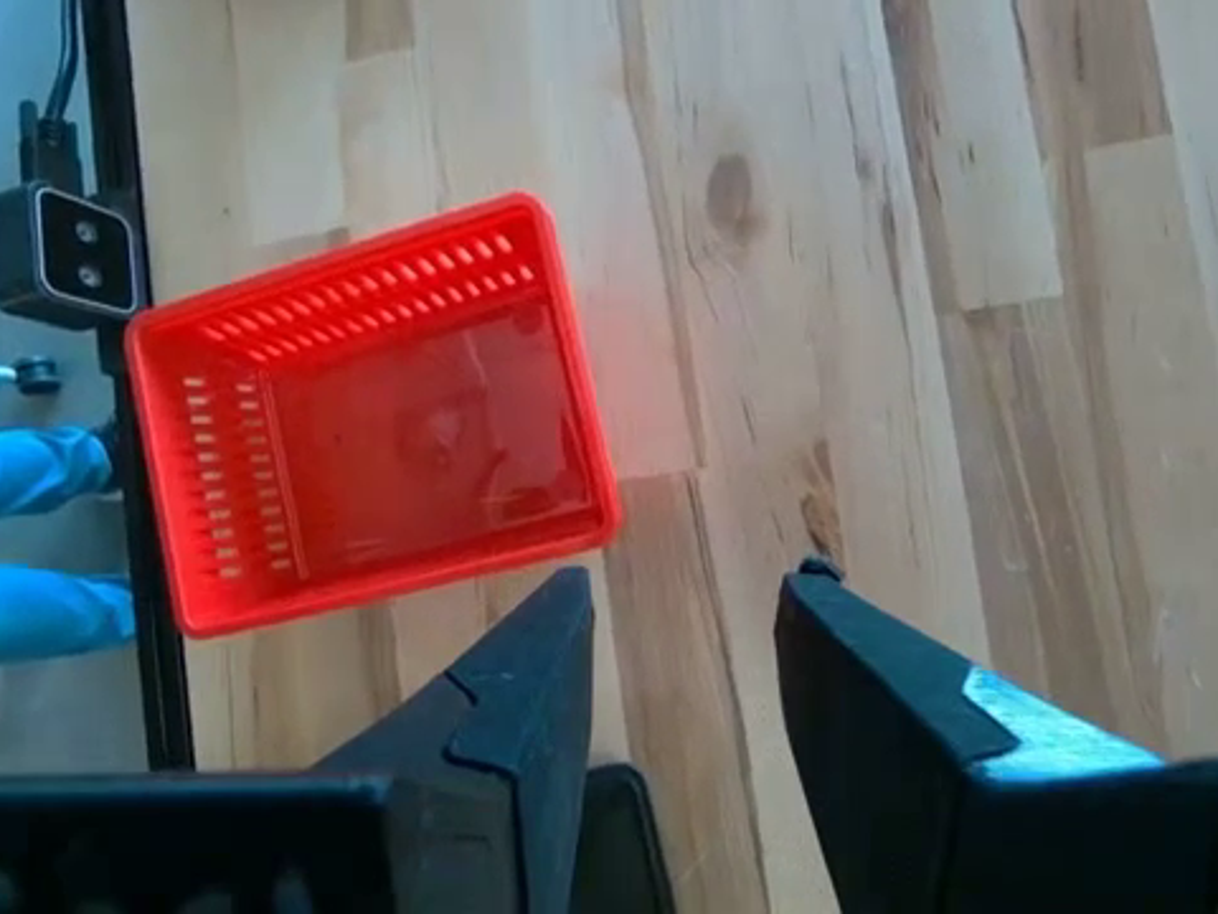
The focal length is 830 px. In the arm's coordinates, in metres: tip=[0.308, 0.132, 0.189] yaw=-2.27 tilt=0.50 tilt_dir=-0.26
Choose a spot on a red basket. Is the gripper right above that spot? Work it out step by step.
Red basket: at (371, 420)
Going straight down, the gripper lands at: (762, 558)
Offset right in the image ≈ -0.152 m
Offset up in the image ≈ 0.054 m
Image right, in the arm's axes = (cos(yaw), sin(yaw)) = (cos(-2.27), sin(-2.27)) = (-0.644, -0.765)
Image up, in the arm's axes = (-sin(yaw), cos(yaw)) = (0.765, -0.644)
Move = offset right * image right + offset up * image up = -0.152 * (-0.644, -0.765) + 0.054 * (0.765, -0.644) = (0.139, 0.082) m
Target = tip + move = (0.308, 0.132) + (0.139, 0.082) = (0.447, 0.214) m
Distance to move = sqrt(0.139^2 + 0.082^2) = 0.161 m
Lined up (within 0.02 m)? 0.161 >= 0.02, so no
